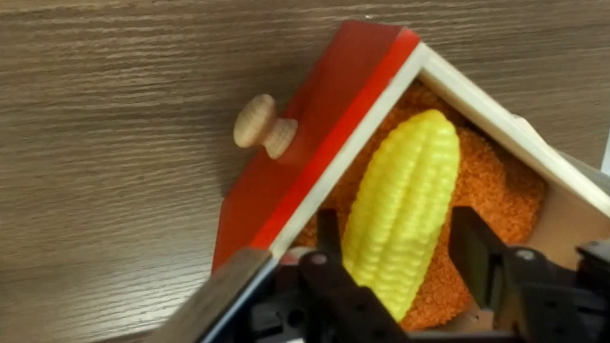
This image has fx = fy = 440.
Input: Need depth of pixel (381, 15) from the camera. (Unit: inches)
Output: Looks like 9.3 inches.
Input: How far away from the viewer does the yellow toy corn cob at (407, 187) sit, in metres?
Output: I'd estimate 0.165 metres.
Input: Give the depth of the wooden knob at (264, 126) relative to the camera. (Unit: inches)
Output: Depth: 7.9 inches.
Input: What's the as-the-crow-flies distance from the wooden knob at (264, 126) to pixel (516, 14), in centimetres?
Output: My estimate is 16.2 centimetres.
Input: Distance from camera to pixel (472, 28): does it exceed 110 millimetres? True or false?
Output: True.
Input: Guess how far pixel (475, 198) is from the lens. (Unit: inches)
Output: Maybe 8.1 inches.
